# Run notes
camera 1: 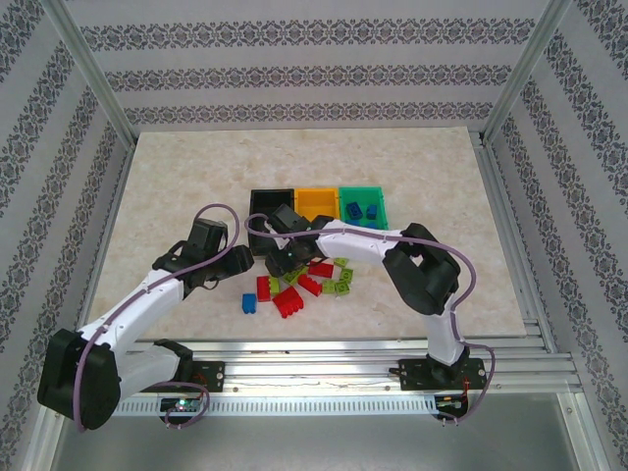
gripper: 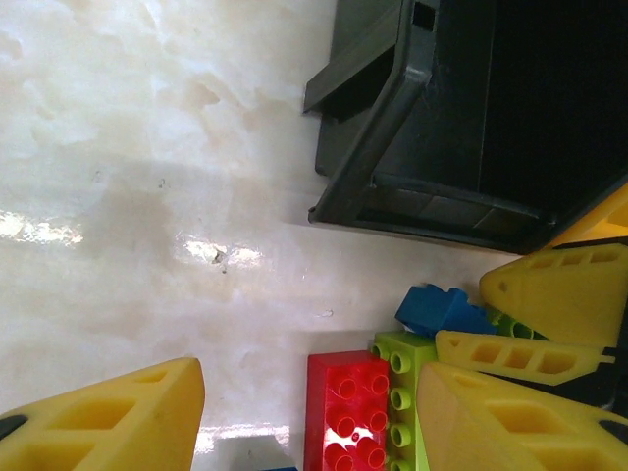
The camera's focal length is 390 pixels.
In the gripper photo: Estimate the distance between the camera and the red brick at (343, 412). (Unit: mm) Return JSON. {"estimate_mm": 165}
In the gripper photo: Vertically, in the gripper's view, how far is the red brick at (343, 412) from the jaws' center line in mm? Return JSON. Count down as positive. {"down_mm": 67}
